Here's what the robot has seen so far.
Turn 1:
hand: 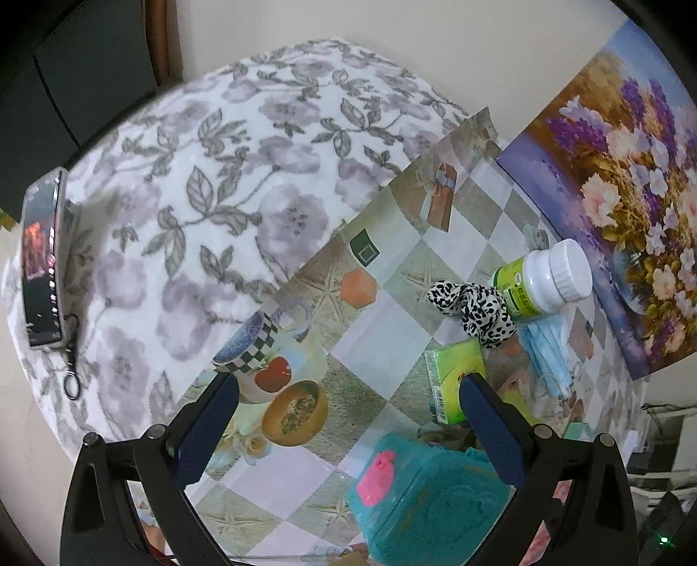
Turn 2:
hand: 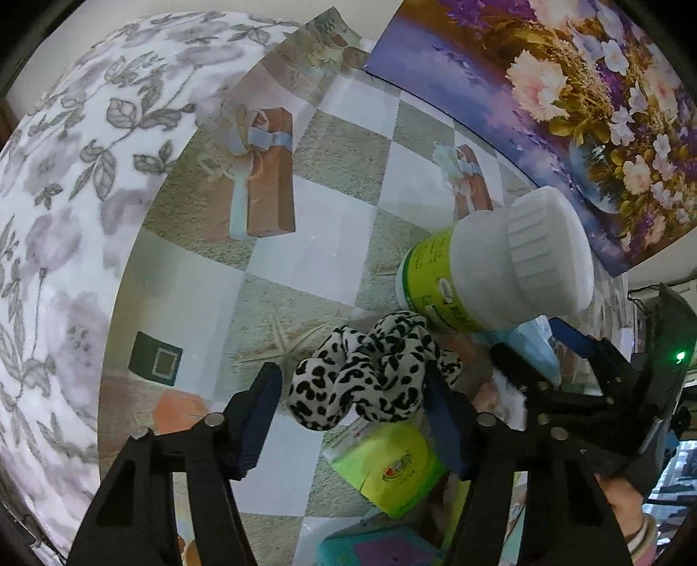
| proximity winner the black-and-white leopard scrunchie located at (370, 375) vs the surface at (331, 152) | the black-and-white leopard scrunchie located at (370, 375) |
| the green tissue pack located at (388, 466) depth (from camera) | 0.12 m |
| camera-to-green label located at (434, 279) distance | 0.12 m |
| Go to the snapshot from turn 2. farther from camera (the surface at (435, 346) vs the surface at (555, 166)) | the surface at (555, 166) |
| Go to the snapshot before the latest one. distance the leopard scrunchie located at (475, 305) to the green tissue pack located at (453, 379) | 0.06 m |
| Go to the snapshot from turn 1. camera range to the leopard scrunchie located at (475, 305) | 0.18 m |
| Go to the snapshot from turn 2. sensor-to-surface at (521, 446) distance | 0.06 m |
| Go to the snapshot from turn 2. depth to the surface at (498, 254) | 0.09 m |
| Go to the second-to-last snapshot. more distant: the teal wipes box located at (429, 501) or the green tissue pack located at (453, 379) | the green tissue pack |
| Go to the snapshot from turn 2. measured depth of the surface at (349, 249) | 0.16 m |
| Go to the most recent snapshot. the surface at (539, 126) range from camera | 0.19 m |
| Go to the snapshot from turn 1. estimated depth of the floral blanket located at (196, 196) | 0.20 m |
